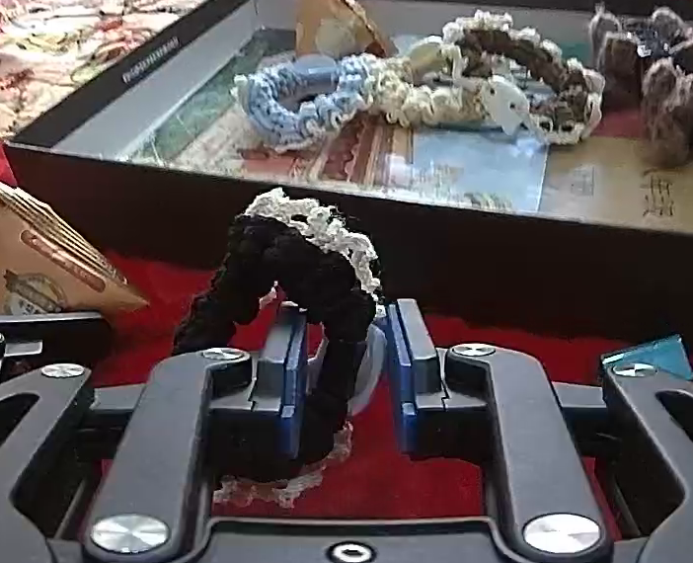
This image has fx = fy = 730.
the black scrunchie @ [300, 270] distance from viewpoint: 14 cm.
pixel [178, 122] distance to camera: 34 cm.
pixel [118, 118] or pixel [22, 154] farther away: Pixel [118, 118].
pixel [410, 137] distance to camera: 31 cm.
